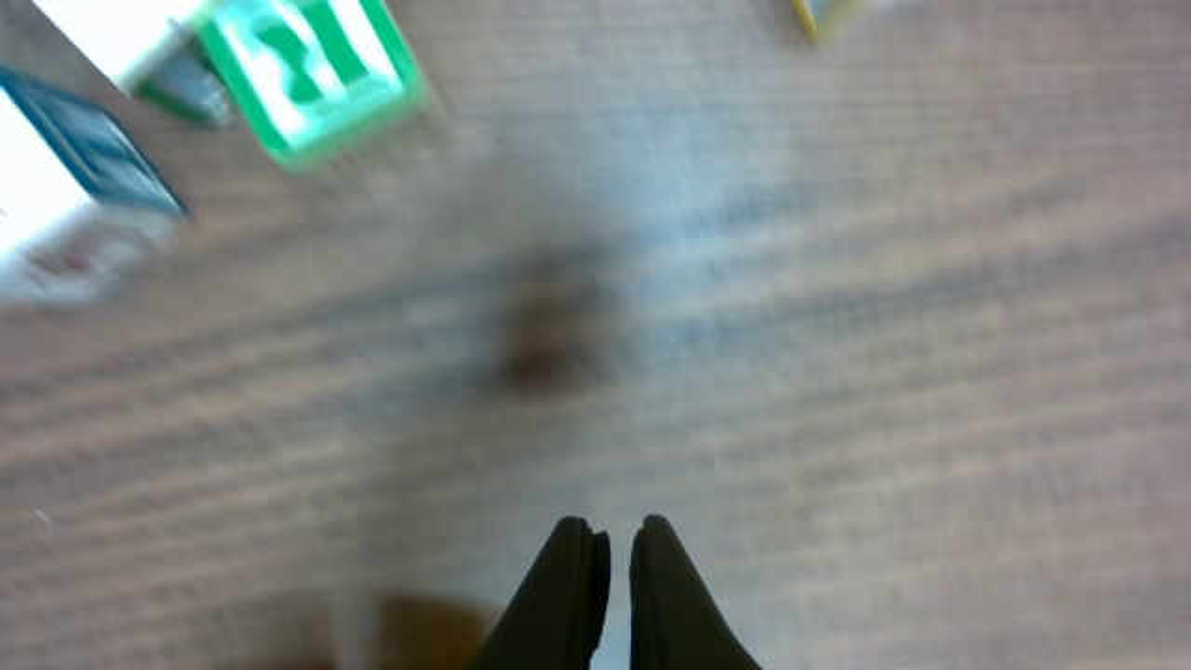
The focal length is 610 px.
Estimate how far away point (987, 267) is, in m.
0.141
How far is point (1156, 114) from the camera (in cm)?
14.0
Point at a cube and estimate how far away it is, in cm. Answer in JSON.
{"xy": [93, 213], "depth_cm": 10.6}
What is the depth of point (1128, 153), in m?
0.140
